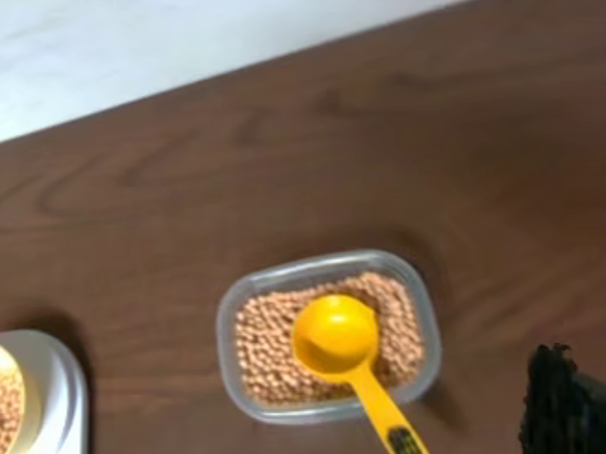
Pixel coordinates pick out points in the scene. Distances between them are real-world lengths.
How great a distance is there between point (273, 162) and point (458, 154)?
6.90 inches

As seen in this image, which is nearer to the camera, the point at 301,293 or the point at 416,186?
the point at 301,293

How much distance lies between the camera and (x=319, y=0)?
24.42 inches

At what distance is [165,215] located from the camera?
609 millimetres

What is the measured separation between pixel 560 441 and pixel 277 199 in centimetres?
52.0

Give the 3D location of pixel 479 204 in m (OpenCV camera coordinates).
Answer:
(0.151, -0.020, 0.562)

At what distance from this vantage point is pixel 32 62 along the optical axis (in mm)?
595

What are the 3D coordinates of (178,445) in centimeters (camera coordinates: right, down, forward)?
(-10.7, 18.8, 50.8)

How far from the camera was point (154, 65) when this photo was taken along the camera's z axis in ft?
2.10

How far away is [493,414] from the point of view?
484 millimetres

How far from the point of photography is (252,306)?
494mm

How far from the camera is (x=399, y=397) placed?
436mm

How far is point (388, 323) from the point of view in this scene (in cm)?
47.7

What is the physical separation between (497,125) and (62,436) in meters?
0.49

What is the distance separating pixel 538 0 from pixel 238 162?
0.35 metres

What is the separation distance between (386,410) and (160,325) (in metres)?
0.24

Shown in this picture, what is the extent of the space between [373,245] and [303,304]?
0.10 m

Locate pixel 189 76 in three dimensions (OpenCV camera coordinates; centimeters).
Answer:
(-12.9, -17.1, 67.3)

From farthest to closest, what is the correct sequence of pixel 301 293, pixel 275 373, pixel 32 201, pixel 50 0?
pixel 32 201 > pixel 50 0 > pixel 301 293 > pixel 275 373

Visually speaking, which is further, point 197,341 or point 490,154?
point 490,154

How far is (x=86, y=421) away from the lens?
0.52m

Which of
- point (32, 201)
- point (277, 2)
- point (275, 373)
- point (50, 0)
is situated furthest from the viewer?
point (32, 201)

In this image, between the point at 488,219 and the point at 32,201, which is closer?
the point at 488,219
